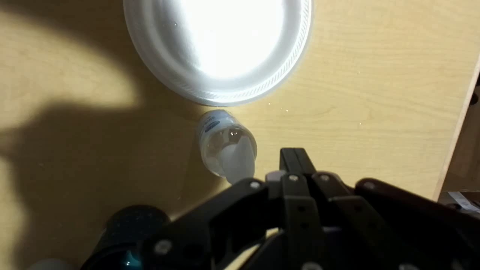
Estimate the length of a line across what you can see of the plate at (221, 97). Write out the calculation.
True size ≈ 20.2 cm
Edge pixels: (138, 53), (302, 53)
Size in the image = 302 − 138 = 164 px
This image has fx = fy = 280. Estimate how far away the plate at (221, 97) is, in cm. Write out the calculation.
Distance = focal length × true size ÷ size in the image = 280 × 20.2 ÷ 164 = 34.5 cm
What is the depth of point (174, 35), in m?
0.326
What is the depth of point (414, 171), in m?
0.472
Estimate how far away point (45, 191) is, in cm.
34.0
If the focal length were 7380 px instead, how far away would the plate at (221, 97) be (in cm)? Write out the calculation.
Distance = focal length × true size ÷ size in the image = 7380 × 20.2 ÷ 164 = 909.0 cm
